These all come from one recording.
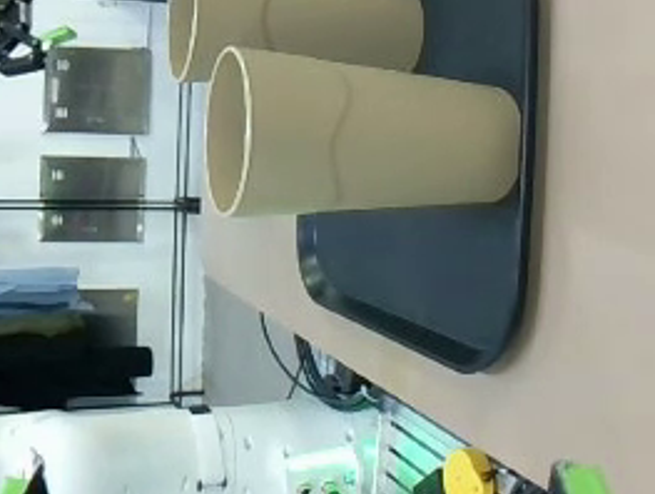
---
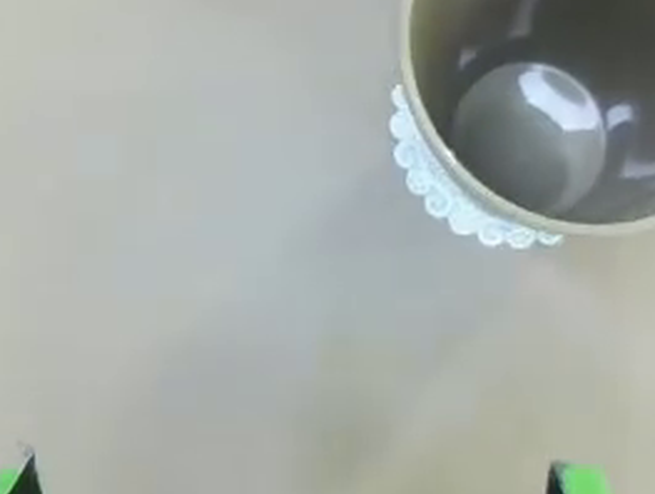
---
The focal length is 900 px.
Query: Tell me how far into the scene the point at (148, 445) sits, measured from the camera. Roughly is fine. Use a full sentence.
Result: Along the camera's viewing axis, the point at (148, 445) is 36 cm out.
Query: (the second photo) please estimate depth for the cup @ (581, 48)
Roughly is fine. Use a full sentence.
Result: Looking through the camera, the cup @ (581, 48) is about 32 cm away.
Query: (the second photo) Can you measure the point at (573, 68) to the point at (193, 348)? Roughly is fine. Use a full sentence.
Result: From the point at (573, 68) to the point at (193, 348) it is 19 cm.
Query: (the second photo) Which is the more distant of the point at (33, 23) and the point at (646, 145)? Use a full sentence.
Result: Comparing the point at (646, 145) and the point at (33, 23), the more distant object is the point at (33, 23).
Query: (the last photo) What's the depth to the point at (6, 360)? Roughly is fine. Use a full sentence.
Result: Relative to the camera, the point at (6, 360) sits at a depth of 37 cm.
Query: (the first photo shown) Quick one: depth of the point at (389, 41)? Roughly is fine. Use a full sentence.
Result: The distance between the camera and the point at (389, 41) comes out to 58 cm.
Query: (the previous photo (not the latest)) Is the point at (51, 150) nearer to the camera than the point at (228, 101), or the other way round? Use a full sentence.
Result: Comparing how far the point at (228, 101) and the point at (51, 150) are from the camera, the nearer is the point at (228, 101).
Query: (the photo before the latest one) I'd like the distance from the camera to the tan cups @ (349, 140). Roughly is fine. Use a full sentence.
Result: From the lens, the tan cups @ (349, 140) are about 44 cm away.
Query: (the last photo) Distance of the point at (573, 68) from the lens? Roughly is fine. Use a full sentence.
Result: The camera is separated from the point at (573, 68) by 34 cm.
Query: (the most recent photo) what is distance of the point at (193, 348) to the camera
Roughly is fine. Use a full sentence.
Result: The distance from the camera to the point at (193, 348) is 36 cm.
